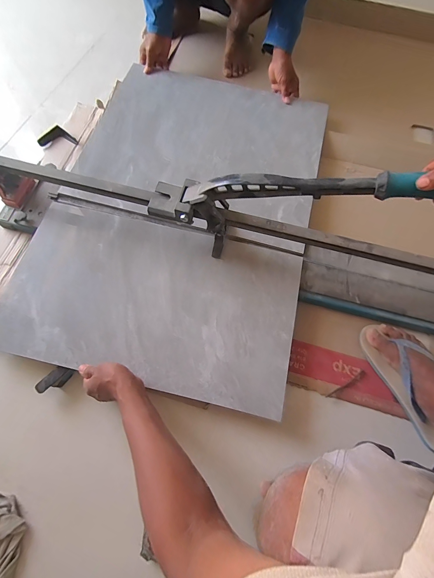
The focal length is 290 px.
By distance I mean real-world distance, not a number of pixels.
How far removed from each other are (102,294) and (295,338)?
16.47 inches

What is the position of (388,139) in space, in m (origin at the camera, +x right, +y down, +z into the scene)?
(0.498, -0.434, 0.845)

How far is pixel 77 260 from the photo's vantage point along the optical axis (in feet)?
2.091

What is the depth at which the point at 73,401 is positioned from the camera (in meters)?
0.577

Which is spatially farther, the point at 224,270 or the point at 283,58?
the point at 283,58

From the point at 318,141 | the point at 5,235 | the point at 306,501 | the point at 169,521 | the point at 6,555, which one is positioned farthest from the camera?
the point at 318,141

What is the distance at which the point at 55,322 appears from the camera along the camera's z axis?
58.6cm

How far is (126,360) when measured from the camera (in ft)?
1.822

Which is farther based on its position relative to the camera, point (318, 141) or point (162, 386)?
point (318, 141)

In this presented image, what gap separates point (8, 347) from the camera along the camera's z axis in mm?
556

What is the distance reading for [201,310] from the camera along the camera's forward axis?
1.986 ft

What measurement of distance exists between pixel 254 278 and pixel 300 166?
13.54 inches

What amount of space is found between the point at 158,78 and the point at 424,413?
1.078 metres

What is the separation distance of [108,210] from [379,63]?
115.6 cm

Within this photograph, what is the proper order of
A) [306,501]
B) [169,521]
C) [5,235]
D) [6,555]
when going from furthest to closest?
[5,235], [6,555], [169,521], [306,501]

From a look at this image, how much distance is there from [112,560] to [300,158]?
0.934 m

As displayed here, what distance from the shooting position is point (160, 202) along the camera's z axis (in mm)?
574

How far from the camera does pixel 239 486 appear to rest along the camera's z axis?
1.731ft

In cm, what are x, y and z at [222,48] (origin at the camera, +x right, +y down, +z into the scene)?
(1.8, -78.5, 95.1)

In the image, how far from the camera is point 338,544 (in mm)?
164

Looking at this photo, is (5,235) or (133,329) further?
(5,235)

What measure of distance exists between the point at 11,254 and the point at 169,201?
16.32 inches

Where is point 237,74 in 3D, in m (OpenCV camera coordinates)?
(0.067, -0.705, 0.958)
